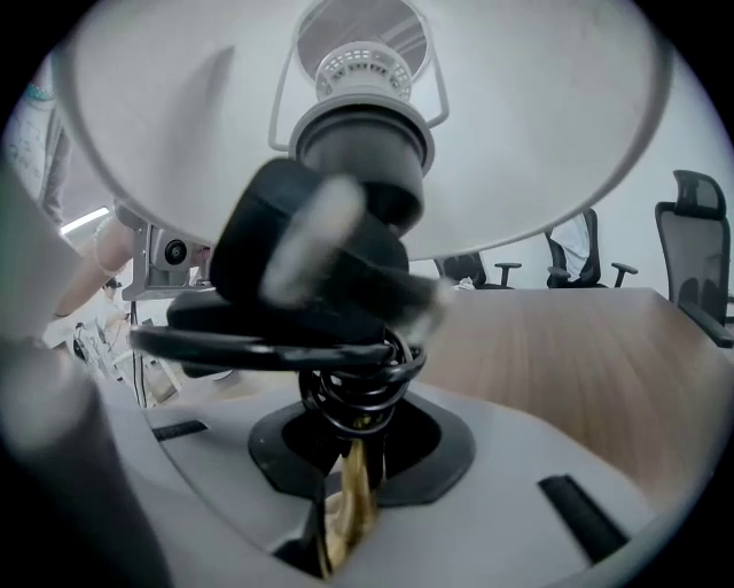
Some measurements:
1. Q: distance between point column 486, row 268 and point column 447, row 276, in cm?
44 centimetres
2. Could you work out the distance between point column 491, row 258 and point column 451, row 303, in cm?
131 centimetres
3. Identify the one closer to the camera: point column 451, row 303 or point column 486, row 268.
point column 451, row 303
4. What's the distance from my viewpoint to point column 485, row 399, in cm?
18 centimetres
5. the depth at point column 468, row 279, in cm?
139 centimetres
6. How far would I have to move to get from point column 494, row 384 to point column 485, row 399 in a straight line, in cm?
3 centimetres
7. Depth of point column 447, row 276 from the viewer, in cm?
141 centimetres
